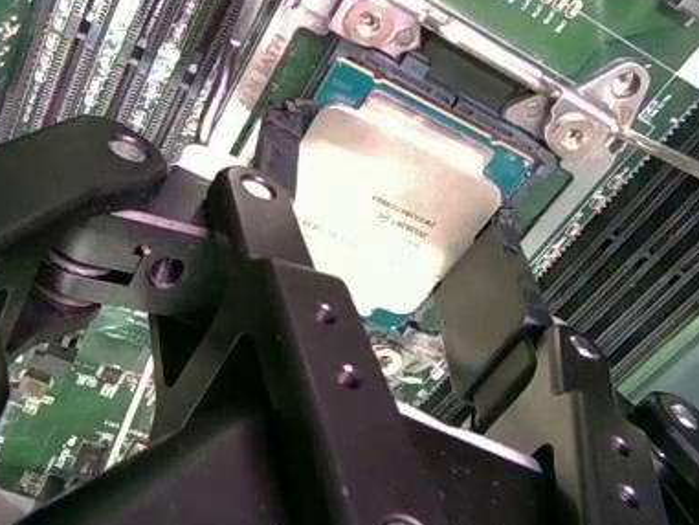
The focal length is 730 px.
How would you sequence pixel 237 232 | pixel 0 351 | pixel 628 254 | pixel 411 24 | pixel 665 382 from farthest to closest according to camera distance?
pixel 665 382 → pixel 628 254 → pixel 411 24 → pixel 237 232 → pixel 0 351

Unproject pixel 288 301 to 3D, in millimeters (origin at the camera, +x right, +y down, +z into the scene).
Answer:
(-7, 4, 83)

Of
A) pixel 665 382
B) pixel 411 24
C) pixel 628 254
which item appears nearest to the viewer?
pixel 411 24

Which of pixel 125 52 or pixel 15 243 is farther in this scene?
pixel 125 52

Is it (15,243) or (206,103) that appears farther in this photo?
(206,103)

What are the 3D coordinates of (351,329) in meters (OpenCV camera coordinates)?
(0.000, 0.008, 0.085)

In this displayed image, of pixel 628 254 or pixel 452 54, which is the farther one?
pixel 628 254

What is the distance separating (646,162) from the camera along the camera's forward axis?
153 millimetres

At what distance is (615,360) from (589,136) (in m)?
0.07

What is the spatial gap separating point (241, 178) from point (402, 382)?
0.10 meters

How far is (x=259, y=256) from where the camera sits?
0.09m

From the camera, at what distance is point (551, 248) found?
0.541 ft

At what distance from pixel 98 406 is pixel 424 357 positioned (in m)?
0.09

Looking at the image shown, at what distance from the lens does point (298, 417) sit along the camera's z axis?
72 millimetres

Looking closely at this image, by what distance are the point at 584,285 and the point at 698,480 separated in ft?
0.23

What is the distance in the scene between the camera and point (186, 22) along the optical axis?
131 millimetres

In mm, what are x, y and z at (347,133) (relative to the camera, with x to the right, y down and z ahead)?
(0, -24, 137)

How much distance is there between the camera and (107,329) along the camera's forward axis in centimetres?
17.8

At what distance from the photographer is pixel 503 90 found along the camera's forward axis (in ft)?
0.47

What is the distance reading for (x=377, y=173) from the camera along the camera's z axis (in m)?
0.14

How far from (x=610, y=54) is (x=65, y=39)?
0.337 ft

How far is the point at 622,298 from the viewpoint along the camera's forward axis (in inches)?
6.83
